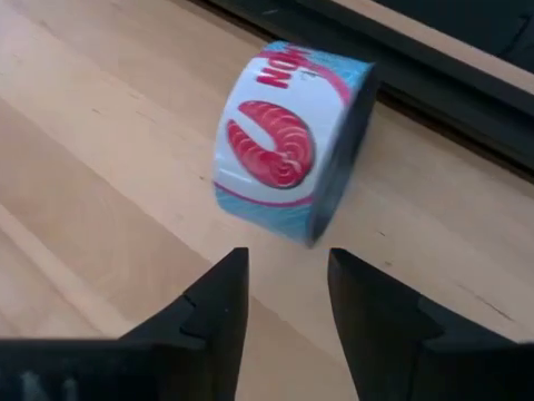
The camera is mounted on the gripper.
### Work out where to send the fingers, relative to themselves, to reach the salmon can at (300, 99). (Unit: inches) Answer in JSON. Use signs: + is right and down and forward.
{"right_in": 0.0, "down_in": -1.8, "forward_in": 0.3}

